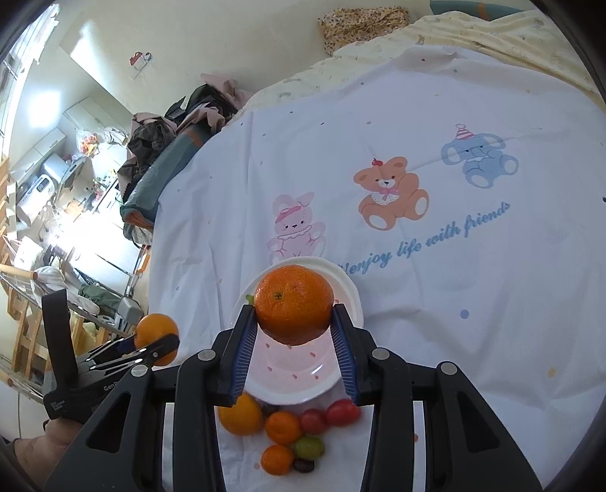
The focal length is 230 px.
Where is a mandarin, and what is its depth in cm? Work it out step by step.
Location: (293, 302)
Edge pixels: (286, 344), (299, 265)
Size in pixels = √((299 − 286)² + (344 − 265)²) = 80 px
True size ≈ 4.0 cm
Depth = focal length × true size ÷ size in pixels = 230 × 4.0 ÷ 80 = 11.5 cm
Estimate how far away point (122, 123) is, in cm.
209.0
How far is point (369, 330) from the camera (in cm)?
24.0
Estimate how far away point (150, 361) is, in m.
0.179
